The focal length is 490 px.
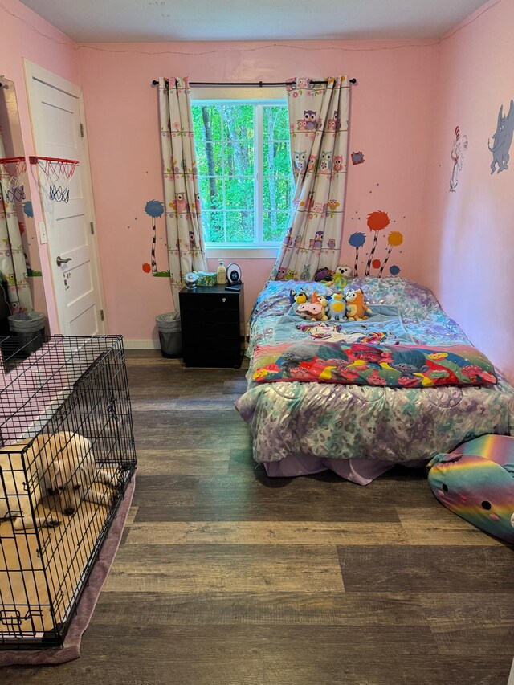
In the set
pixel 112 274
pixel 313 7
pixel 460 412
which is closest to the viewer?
pixel 460 412

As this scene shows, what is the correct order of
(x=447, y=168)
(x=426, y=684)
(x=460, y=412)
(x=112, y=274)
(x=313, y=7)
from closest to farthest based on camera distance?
1. (x=426, y=684)
2. (x=460, y=412)
3. (x=313, y=7)
4. (x=447, y=168)
5. (x=112, y=274)

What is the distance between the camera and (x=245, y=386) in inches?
150

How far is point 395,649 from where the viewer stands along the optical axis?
172cm

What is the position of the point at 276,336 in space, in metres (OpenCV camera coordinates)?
(0.13, -0.04, 3.23)

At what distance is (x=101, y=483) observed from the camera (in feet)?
7.94

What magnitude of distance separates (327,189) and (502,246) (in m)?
1.67

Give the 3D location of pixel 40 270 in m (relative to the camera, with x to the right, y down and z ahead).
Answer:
(-1.43, -0.48, 3.26)

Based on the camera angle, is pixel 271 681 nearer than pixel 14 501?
Yes

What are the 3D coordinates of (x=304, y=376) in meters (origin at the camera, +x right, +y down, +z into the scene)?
(0.25, 0.18, 2.63)

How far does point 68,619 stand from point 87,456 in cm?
68

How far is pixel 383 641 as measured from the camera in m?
1.75

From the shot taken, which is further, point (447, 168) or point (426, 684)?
point (447, 168)

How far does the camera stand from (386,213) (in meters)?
4.23

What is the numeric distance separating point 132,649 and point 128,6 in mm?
3444

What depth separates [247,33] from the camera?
367 cm

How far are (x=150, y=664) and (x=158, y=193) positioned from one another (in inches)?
139

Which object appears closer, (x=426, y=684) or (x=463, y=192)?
(x=426, y=684)

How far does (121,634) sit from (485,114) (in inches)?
133

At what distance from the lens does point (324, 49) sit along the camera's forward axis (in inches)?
152

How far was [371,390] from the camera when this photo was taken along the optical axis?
8.41ft

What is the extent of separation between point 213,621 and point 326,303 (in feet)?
7.81

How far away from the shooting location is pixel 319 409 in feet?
8.33
